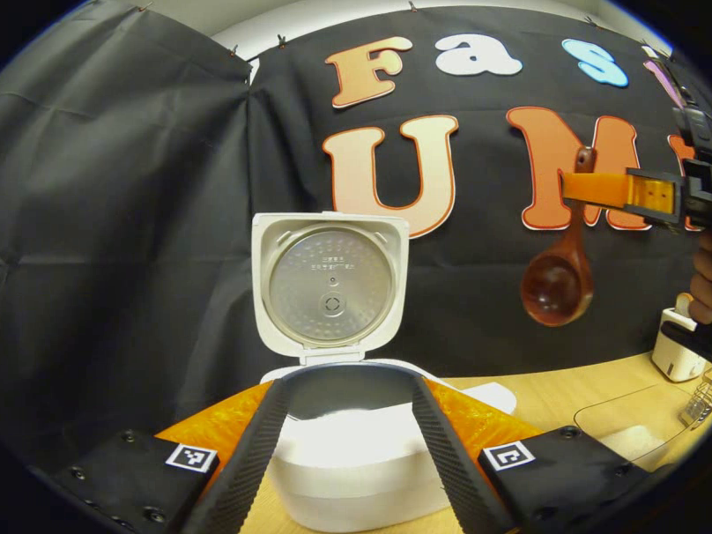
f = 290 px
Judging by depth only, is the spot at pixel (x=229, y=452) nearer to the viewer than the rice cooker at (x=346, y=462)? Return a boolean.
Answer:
true
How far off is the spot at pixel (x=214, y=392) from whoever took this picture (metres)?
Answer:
0.567 metres
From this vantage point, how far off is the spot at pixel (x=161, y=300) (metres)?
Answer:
0.512 metres
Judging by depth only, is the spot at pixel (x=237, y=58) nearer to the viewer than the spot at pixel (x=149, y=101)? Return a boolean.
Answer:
false
